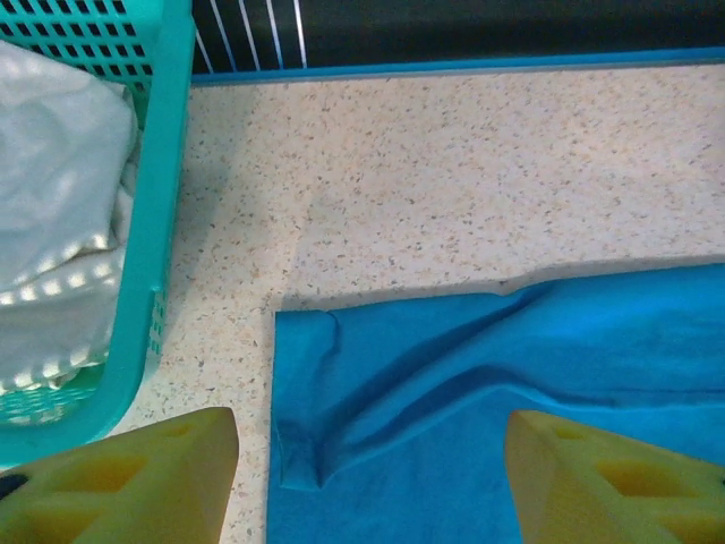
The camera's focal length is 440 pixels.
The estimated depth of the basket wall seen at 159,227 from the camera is 7 inches.
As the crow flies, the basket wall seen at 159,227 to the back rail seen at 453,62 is 11 inches.
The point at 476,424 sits 10 inches from the camera.
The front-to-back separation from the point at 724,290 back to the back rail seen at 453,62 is 3 inches.
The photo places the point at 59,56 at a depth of 11 inches.
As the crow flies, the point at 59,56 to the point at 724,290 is 18 inches.
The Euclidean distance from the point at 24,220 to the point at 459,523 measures 11 inches.
